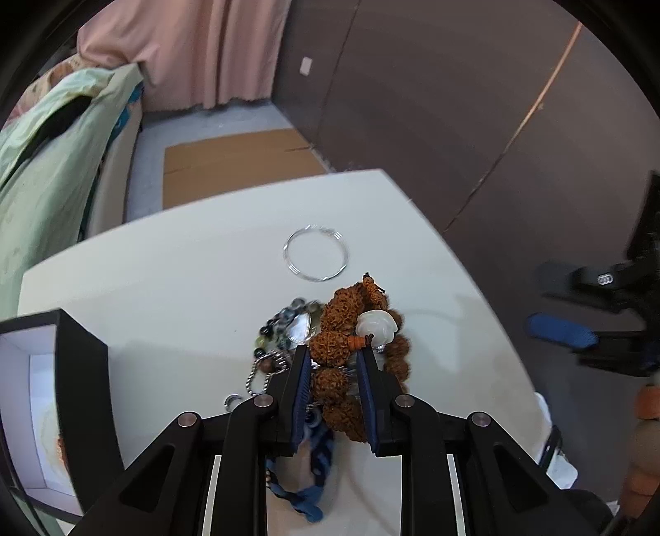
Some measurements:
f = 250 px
1. How far off is pixel (444, 252) from whoever took this picture?
approx. 9.2 in
2. How far off is pixel (147, 175) from whoever took this picture?
approx. 30.3 in
3. How far off is pixel (321, 429) from whoever took this picture?
approx. 5.1 in
4. How far off is pixel (293, 290) from whoever took this picture?
approx. 7.1 in
5. How far off is pixel (471, 174) from whoever took this picture?
approx. 19.3 in
6. How far off is pixel (466, 123) from whoever took this picture?
approx. 17.3 in
7. Give the 3D distance separating pixel (321, 429) and pixel (466, 123).
approx. 25.3 in
8. Estimate depth: pixel (394, 75).
approx. 21.1 in
